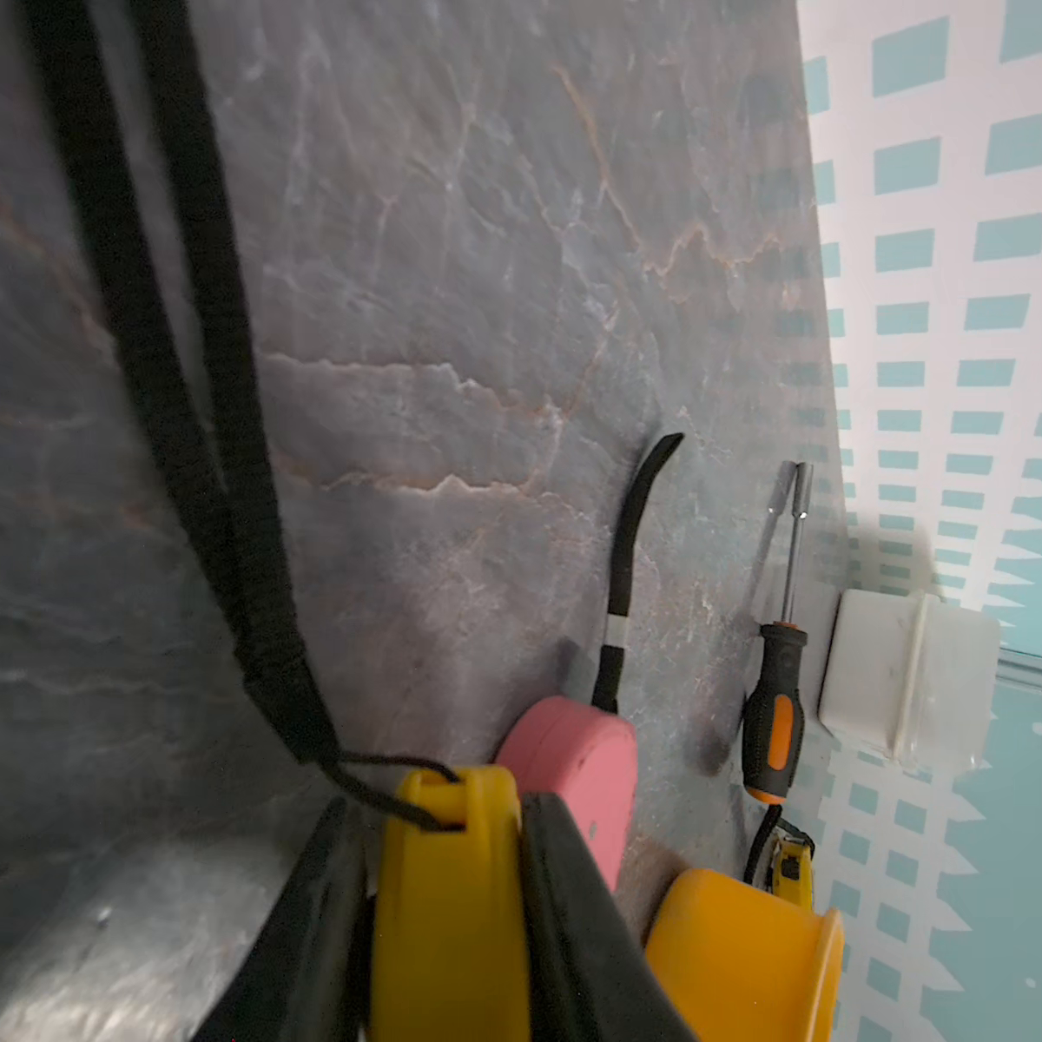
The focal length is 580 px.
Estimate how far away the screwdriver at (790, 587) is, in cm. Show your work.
Actual span ≈ 19.8 cm
Edges: (763, 803), (806, 463)
Span in pixels = √((806 - 763)² + (803 - 463)²) = 343 px
Distance from the camera = focal length × actual span / span in pixels = 580 × 19.8 / 343 = 33.5 cm
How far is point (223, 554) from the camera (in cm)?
8.8
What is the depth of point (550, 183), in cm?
14.1
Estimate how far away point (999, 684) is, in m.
0.766
